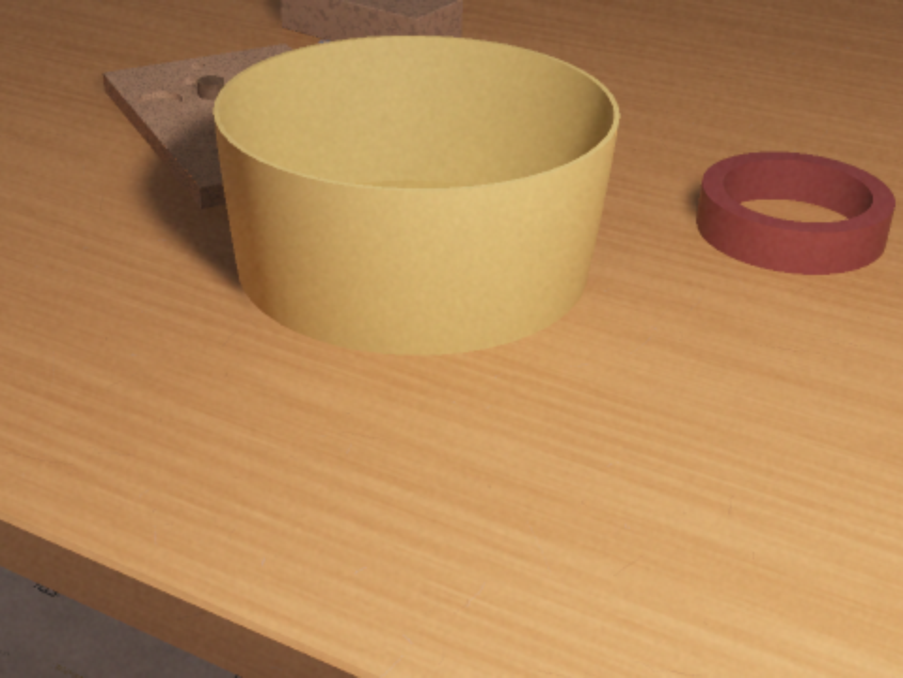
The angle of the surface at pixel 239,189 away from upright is 5°.
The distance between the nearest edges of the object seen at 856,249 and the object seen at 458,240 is 6 cm.
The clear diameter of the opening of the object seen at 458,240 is 19 cm.
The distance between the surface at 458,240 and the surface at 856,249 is 23 cm.
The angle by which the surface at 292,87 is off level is 86°.
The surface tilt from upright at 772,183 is 0°.
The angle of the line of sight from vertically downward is 58°.
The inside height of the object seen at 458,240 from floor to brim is 8 cm.
